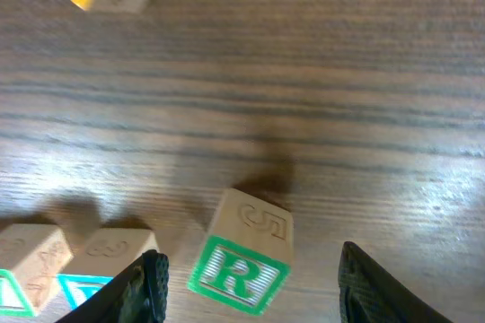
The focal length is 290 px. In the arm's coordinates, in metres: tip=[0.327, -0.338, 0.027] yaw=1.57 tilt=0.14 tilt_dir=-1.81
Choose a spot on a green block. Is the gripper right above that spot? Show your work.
Green block: pixel (237, 277)
Spot straight below the gripper: (242, 254)
Error right in the image ≈ -0.002 m
Error up in the image ≈ -0.010 m
Image right, in the arm's axes = (cos(yaw), sin(yaw)) = (cos(1.57), sin(1.57)) = (0.001, 1.000)
Image up, in the arm's axes = (-sin(yaw), cos(yaw)) = (-1.000, 0.001)
Move = error right × image right + error up × image up = -0.002 × (0.001, 1.000) + (-0.010) × (-1.000, 0.001) = (0.010, -0.002) m
Target = tip + move = (0.327, -0.338) + (0.010, -0.002) = (0.337, -0.340) m
Distance to move = √(0.010² + (-0.002)²) = 0.010 m
Lined up (within 0.02 m)? 0.010 < 0.02, so yes
